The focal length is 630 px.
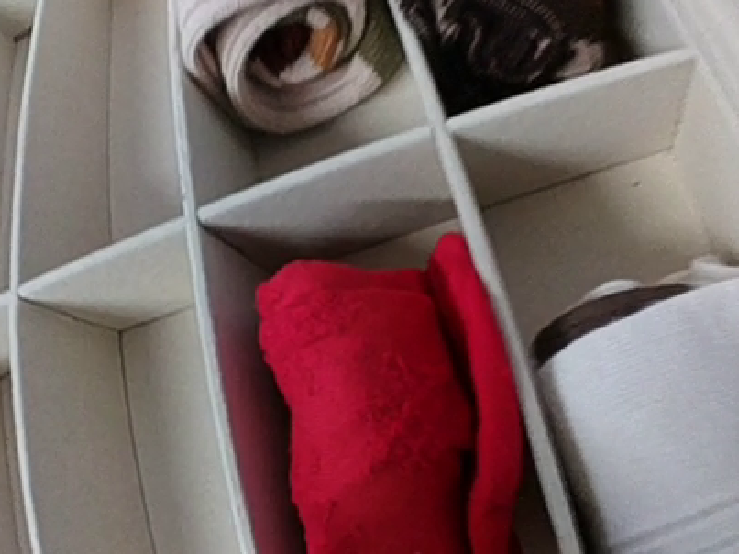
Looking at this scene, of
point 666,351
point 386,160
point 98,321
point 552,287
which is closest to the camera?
point 666,351

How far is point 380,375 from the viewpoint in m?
0.108

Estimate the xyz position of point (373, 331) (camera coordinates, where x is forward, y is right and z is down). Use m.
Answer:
(0.112, 0.001, 0.010)

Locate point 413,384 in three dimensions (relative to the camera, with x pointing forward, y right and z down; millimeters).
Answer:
(107, 8, 19)

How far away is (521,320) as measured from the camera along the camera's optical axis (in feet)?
0.496

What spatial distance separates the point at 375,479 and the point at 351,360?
2.2 cm

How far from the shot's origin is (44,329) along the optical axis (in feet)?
0.514

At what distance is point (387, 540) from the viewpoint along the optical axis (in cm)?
9.9

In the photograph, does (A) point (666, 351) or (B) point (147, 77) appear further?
(B) point (147, 77)

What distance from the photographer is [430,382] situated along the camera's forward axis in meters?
0.108

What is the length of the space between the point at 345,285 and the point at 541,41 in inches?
2.90

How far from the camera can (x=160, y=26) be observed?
0.725ft

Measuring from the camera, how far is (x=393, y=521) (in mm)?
100

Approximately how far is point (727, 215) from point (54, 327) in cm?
17.4

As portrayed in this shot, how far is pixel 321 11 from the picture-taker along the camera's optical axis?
0.152 m

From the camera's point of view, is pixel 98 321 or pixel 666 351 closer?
pixel 666 351

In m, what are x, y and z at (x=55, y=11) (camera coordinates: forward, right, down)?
(0.190, -0.112, -0.093)

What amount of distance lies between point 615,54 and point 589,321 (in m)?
0.076

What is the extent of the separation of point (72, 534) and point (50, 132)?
0.120 meters

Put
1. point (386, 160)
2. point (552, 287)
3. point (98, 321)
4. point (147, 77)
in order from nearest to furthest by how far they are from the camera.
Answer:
point (386, 160), point (552, 287), point (98, 321), point (147, 77)

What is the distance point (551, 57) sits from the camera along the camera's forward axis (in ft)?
0.451

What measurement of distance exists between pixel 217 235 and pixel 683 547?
0.118 meters

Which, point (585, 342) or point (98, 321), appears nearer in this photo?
point (585, 342)
